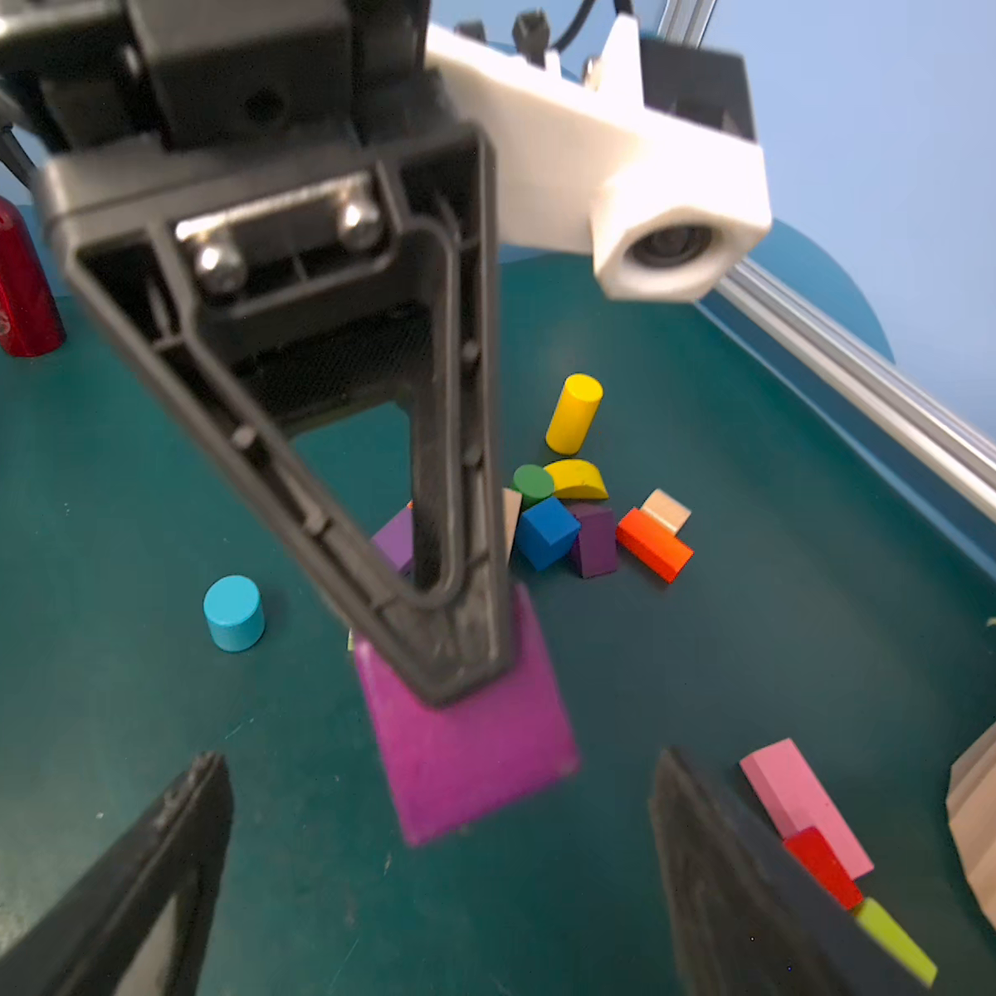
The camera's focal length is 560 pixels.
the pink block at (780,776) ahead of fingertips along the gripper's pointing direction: 14.3 centimeters
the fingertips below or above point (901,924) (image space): above
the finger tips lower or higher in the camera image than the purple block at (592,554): lower
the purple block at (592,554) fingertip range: 31.8 centimeters
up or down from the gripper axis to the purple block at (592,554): down
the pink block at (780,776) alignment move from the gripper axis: 19.1 centimeters right, then 19.0 centimeters down
